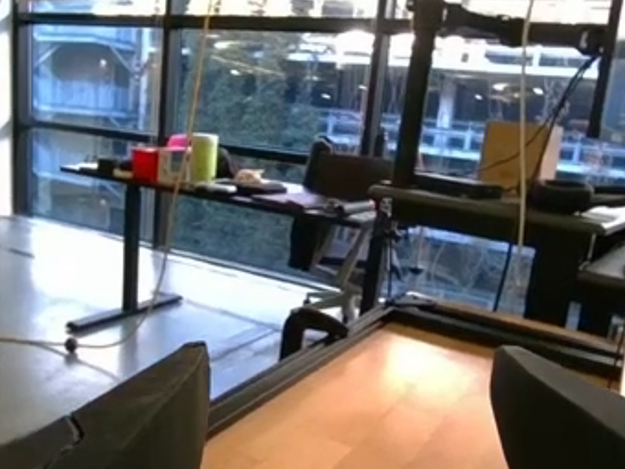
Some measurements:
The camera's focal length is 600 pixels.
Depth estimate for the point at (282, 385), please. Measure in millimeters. Its depth is about 577mm.
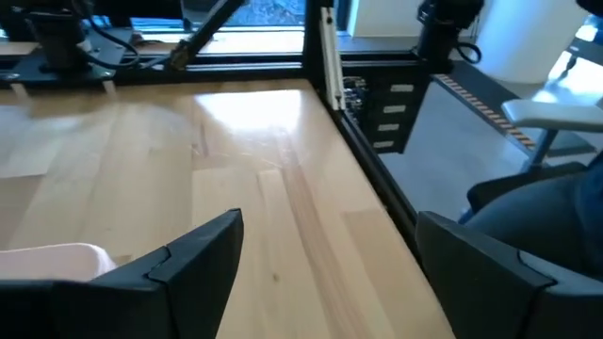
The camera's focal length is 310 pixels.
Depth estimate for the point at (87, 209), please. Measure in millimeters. Its depth is about 281mm.
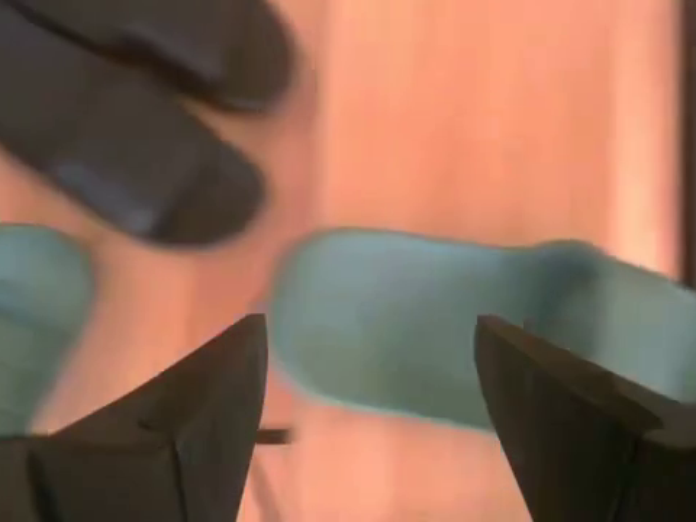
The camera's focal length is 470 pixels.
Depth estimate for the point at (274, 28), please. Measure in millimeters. Its depth is about 338mm.
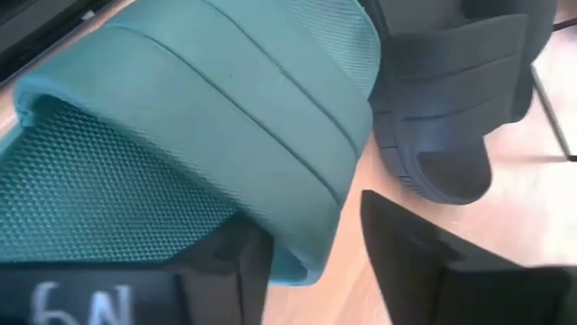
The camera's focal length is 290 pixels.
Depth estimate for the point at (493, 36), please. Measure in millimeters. Its depth is about 158mm.
